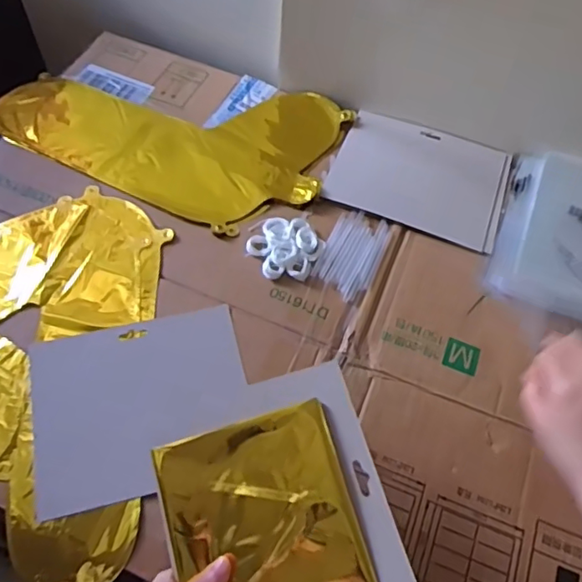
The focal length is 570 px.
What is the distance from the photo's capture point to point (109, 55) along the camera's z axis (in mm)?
761

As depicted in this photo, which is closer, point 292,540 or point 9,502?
point 292,540

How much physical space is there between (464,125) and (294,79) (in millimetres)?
225

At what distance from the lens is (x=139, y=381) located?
553 millimetres

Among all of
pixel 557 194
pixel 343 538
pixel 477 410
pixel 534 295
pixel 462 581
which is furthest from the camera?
pixel 557 194

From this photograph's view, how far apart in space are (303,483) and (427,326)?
0.235 meters

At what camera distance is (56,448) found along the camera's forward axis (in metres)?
0.523

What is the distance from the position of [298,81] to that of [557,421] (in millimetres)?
519

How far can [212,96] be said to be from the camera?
742 mm

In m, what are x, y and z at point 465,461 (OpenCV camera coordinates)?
(0.160, 0.156, 0.526)

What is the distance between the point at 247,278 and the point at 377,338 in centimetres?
14.9

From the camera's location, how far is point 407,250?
63.6 centimetres

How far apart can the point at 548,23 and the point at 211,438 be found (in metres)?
0.578

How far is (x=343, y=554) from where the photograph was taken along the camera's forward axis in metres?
0.413

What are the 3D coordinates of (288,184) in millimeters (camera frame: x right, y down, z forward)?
(-2, -124, 664)

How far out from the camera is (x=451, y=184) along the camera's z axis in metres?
0.692

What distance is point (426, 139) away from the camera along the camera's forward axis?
28.61 inches

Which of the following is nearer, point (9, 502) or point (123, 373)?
point (9, 502)

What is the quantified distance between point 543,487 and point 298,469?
240mm

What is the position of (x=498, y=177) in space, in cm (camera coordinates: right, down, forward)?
(25.4, -13.8, 69.8)

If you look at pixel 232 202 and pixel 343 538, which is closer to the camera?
pixel 343 538

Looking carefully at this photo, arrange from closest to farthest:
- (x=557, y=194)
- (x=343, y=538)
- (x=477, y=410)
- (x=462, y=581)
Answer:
1. (x=343, y=538)
2. (x=462, y=581)
3. (x=477, y=410)
4. (x=557, y=194)

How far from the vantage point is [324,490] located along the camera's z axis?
433 millimetres
